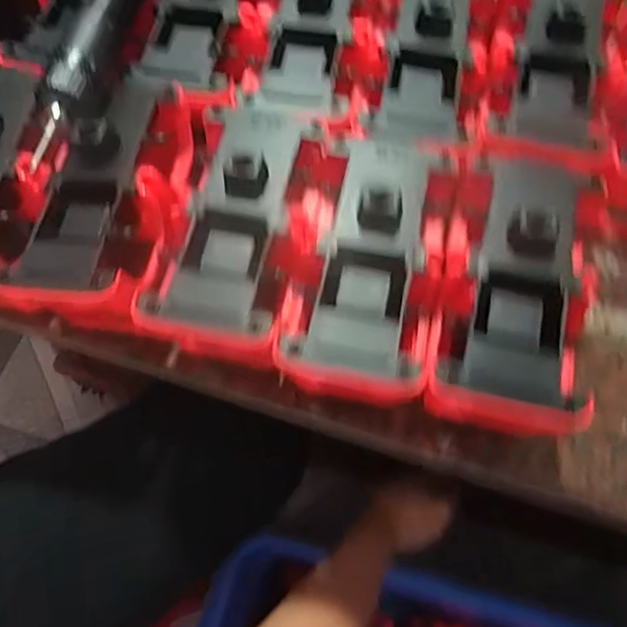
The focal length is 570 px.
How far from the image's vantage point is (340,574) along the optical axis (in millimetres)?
440

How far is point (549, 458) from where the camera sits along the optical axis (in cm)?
34.3

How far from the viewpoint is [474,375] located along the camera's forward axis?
0.917ft

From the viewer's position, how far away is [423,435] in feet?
1.180

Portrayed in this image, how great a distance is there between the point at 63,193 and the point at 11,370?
877 millimetres

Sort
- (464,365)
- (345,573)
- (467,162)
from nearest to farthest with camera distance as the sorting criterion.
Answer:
1. (464,365)
2. (467,162)
3. (345,573)

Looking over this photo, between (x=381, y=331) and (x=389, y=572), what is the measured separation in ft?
1.234

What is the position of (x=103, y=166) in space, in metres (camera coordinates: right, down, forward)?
(-0.124, -0.087, 0.337)

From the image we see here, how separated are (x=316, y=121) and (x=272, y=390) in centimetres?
17.3

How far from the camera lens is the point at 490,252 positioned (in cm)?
30.8

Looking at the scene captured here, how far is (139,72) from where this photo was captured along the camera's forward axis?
0.369 metres

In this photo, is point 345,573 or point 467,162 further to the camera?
point 345,573

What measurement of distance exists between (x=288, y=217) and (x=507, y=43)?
19.9 centimetres

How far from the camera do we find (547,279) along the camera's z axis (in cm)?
29.6

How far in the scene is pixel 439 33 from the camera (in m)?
0.369

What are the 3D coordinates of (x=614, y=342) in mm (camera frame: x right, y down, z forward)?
(198, 19, 374)

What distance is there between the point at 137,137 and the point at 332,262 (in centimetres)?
14.3

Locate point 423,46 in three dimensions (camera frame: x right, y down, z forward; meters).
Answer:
(0.072, -0.174, 0.373)

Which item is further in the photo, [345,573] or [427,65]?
[345,573]

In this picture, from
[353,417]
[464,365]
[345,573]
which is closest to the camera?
[464,365]

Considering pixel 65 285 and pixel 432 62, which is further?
pixel 432 62

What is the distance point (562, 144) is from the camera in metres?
0.336

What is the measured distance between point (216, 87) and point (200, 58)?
0.096ft
